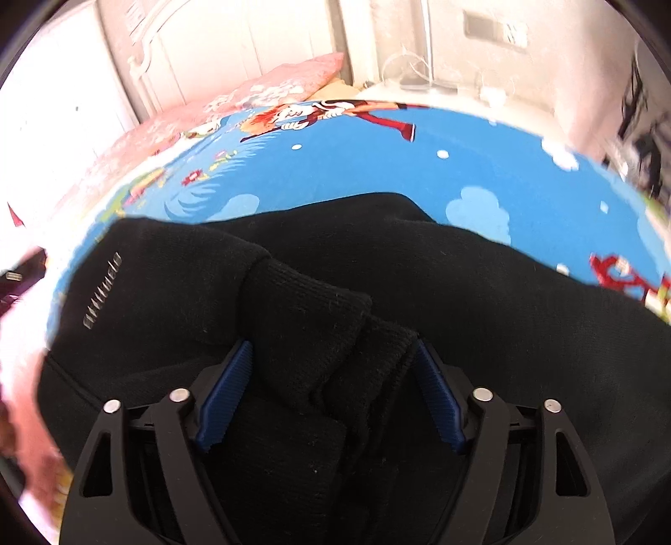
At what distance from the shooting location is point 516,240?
0.157 metres

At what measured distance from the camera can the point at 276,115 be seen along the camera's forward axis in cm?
39.1

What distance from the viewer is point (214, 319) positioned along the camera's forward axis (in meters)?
0.108

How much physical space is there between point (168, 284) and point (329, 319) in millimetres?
95

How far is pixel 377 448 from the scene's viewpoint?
0.278ft

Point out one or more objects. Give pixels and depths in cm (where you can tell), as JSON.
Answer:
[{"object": "small white lettering", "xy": [103, 289]}, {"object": "ribbed ankle cuffs", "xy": [336, 336], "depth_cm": 9.2}]

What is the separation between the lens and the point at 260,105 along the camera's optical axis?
1.532 ft

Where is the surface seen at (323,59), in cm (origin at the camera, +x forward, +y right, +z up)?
(54.7, -3.4, 62.3)

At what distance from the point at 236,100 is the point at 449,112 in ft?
1.768

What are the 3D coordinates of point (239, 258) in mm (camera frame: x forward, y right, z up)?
(114, -44, 8)

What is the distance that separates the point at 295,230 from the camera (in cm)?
14.6

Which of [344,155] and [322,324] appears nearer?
[322,324]

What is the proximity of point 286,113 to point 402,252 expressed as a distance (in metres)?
0.399

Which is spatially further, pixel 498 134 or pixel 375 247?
pixel 498 134

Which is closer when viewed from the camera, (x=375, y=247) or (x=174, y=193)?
(x=375, y=247)

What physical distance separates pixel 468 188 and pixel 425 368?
6.93 inches

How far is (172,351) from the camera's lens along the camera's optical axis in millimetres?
112

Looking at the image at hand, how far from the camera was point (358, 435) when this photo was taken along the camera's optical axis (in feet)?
0.273
